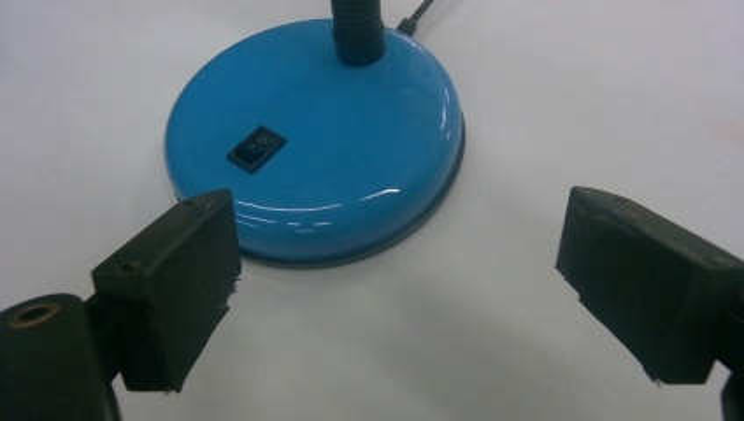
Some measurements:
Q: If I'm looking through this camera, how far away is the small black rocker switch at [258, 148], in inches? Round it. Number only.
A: 6
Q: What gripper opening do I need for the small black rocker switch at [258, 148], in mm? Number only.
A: 20
